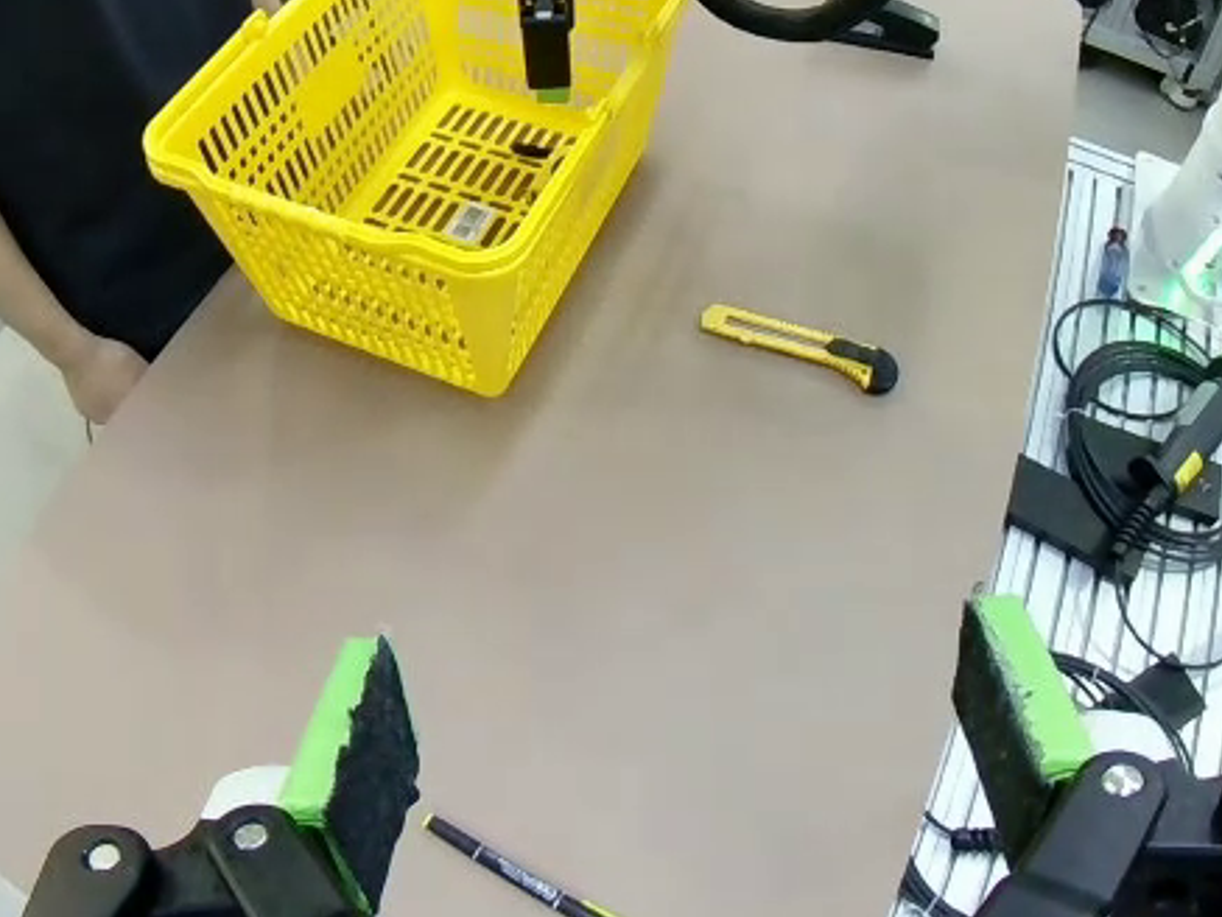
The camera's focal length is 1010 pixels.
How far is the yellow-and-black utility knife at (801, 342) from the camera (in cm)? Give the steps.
Real size ≈ 14.4 cm
Edge pixels: (708, 307), (896, 379)
Size in pixels = sqrt((896 - 708)^2 + (379 - 307)^2) = 201 px
Depth = focal length * real size / size in pixels = 1010 * 14.4 / 201 = 72.4 cm
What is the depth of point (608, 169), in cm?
68.2
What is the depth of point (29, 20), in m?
0.617
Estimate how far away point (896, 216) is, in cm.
79.8
